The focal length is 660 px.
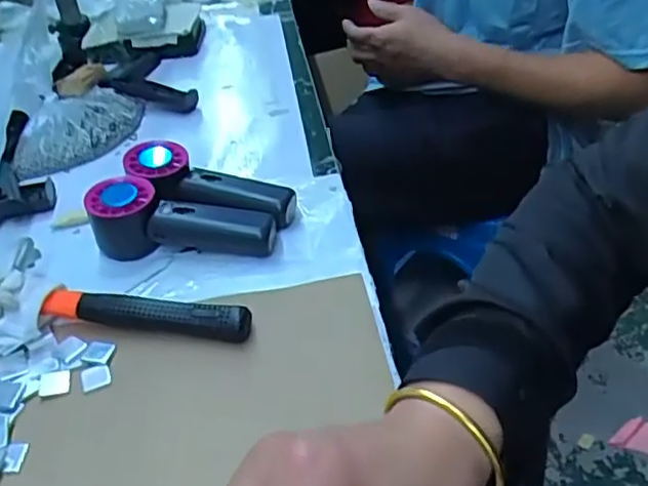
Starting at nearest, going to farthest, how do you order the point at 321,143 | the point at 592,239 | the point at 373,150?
the point at 592,239, the point at 321,143, the point at 373,150

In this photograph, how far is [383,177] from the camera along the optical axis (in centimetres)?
97.2

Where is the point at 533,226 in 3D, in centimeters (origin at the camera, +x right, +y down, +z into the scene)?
(11.8, -1.0, 37.0)

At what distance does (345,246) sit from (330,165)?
0.434ft

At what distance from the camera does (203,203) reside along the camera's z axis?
22.21 inches

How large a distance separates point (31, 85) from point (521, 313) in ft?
2.137

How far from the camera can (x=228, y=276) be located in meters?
0.540

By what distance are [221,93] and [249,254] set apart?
36.9 cm

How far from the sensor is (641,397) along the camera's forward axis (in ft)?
4.168

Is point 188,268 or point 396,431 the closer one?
point 396,431

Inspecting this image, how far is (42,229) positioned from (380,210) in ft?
1.758

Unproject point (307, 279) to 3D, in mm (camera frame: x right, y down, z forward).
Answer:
(-14, 29, 530)

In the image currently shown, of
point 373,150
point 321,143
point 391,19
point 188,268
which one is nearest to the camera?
point 188,268

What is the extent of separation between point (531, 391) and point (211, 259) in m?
0.315

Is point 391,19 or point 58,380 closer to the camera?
point 58,380

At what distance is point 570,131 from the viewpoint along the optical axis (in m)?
0.850

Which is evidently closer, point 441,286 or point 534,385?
point 534,385

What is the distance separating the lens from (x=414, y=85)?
3.019ft

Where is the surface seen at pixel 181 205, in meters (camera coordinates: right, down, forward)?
(-0.120, -0.032, 0.557)

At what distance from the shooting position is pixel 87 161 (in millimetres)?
704

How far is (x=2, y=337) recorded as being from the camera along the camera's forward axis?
482 millimetres

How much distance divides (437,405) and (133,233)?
1.146 ft

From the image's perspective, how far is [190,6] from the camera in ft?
3.352
